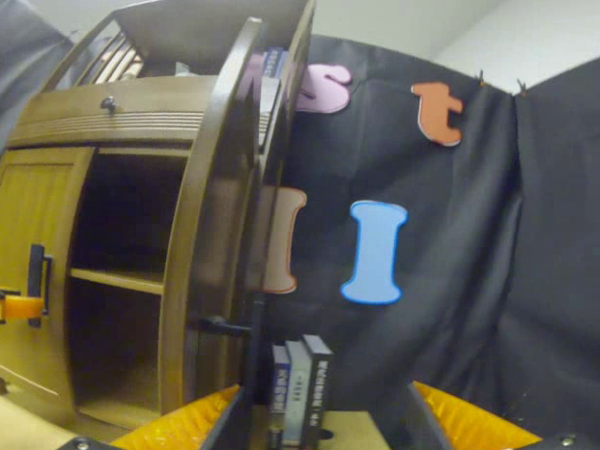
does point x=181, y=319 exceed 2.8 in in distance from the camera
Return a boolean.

true

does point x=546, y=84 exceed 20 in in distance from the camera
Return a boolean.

true

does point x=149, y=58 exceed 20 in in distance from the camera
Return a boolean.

true

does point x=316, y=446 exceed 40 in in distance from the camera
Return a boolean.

false

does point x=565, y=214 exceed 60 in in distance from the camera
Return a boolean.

false

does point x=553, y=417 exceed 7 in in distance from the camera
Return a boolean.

true

